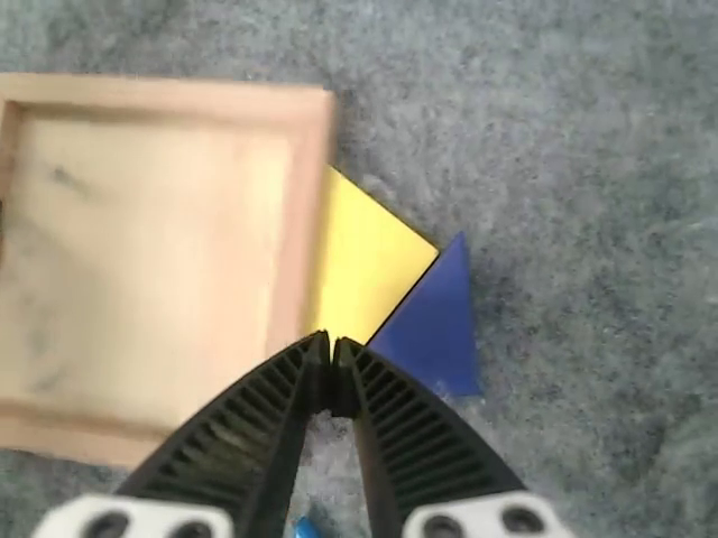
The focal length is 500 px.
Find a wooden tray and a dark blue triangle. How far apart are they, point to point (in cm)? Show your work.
Wooden tray: at (301, 224), depth ~ 16.2 cm
Dark blue triangle: at (438, 325), depth ~ 14.9 cm
Gap across the image ~ 5.2 cm
Depth gap = 16.2 - 14.9 = 1.3 cm
Total distance = sqrt(gap across the image**2 + depth gap**2) = sqrt(5.2**2 + 1.3**2) = 5.4 cm
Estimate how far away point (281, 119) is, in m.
0.160
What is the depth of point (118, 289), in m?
0.168
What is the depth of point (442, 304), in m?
0.149
